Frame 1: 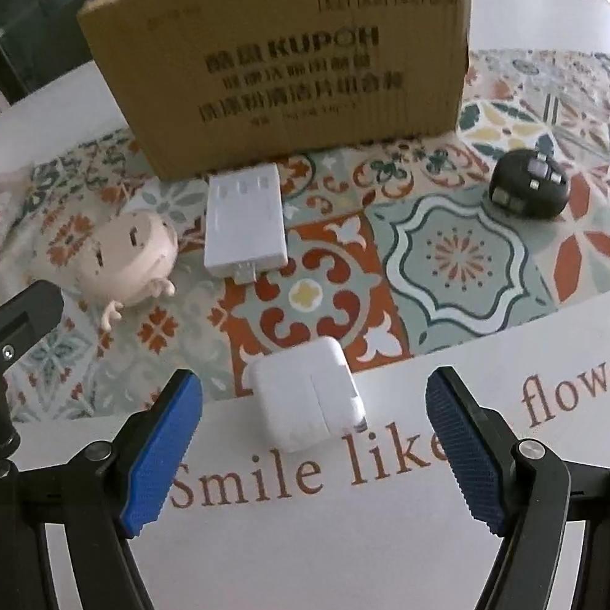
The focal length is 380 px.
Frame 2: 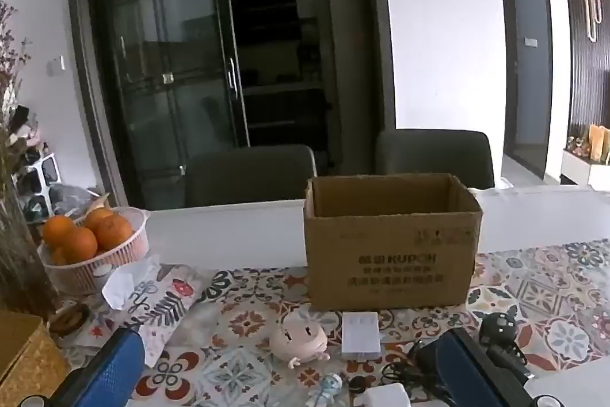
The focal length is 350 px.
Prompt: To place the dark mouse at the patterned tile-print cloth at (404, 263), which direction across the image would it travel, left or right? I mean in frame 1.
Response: Left

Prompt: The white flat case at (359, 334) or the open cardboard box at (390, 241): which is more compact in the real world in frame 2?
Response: The white flat case

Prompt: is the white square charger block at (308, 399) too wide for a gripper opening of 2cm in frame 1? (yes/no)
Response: Yes

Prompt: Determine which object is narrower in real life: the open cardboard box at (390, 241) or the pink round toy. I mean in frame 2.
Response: The pink round toy

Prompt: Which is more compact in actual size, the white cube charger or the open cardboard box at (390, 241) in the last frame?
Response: The white cube charger

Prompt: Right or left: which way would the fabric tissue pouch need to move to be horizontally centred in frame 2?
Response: Right

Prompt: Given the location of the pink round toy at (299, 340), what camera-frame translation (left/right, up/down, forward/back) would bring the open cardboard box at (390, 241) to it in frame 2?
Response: Left by 11.6cm, down by 11.9cm, back by 2.0cm

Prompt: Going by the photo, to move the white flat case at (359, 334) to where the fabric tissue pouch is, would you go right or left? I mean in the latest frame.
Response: Left

